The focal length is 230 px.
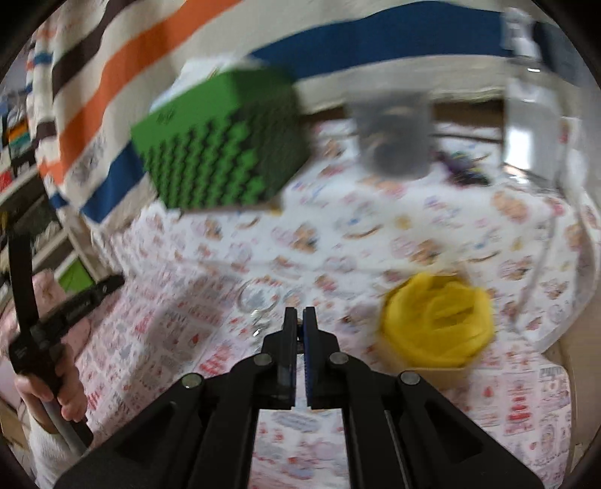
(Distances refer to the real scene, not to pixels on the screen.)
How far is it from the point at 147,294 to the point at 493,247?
54.2 cm

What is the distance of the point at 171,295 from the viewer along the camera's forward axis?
356 millimetres

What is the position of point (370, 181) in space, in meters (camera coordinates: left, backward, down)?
(-0.068, -0.203, -0.068)

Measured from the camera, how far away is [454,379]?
14.1cm

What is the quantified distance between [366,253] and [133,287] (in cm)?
47.4

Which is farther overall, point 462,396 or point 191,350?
point 191,350

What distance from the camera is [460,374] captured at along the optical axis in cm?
13.5

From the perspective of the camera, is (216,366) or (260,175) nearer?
(260,175)

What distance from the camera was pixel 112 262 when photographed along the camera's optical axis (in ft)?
1.73

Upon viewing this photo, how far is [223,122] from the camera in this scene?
0.17m

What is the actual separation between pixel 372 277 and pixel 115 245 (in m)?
0.62

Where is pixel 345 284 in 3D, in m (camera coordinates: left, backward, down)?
(-0.058, -0.283, 0.038)

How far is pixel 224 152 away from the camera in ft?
0.63

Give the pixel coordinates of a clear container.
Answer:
[394, 139]

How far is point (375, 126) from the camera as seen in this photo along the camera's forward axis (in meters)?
0.18

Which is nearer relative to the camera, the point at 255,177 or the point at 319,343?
the point at 319,343

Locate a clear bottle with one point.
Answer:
(533, 113)

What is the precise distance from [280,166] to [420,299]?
209 millimetres

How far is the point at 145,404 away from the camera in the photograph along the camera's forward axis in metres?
0.19
